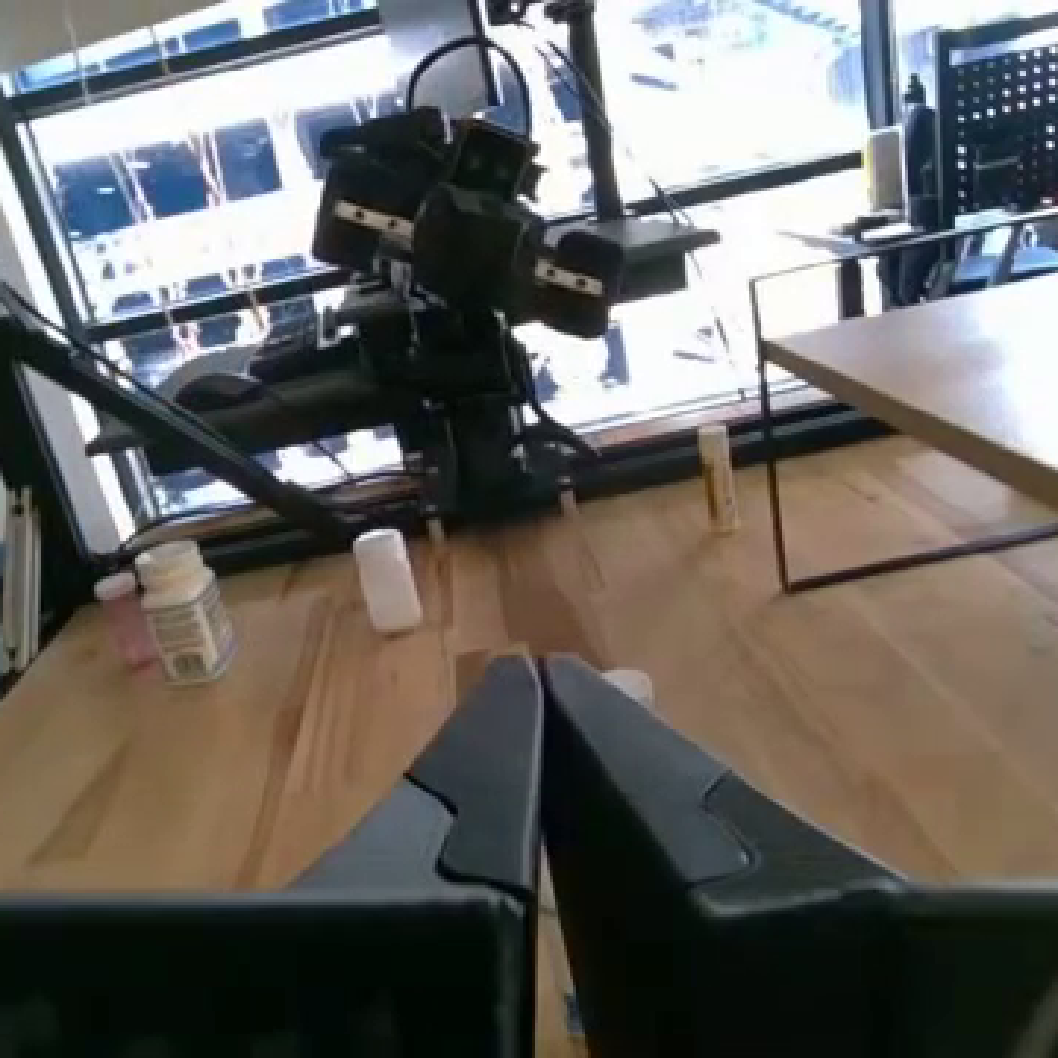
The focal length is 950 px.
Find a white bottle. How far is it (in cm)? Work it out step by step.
Position in the image: (186, 615)
Edge pixels: (163, 546), (208, 680)
Span in pixels = √((208 − 163)² + (680 − 546)²) = 141 px
Physical span ≈ 8.8 cm
Depth = focal length × physical span / span in pixels = 950 × 8.8 / 141 = 59.3 cm
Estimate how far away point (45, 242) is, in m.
3.199
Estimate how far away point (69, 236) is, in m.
3.210
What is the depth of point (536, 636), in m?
0.560
